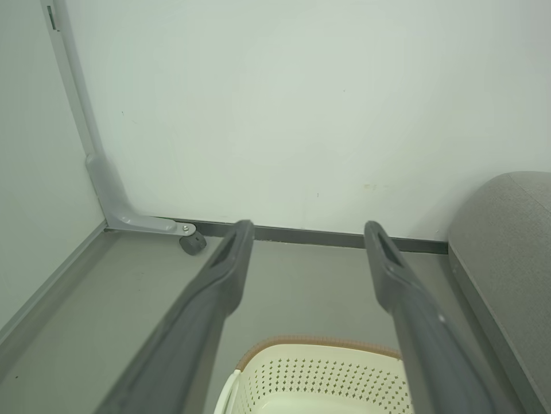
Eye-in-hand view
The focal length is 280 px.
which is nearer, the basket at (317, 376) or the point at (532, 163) The basket at (317, 376)
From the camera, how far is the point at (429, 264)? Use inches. Around 30.8 inches
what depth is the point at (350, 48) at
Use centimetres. Around 54.0 centimetres
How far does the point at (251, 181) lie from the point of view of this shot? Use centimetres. Around 73.6 centimetres
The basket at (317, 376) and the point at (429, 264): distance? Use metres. Around 0.513 metres
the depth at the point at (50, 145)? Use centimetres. Around 57.8 centimetres
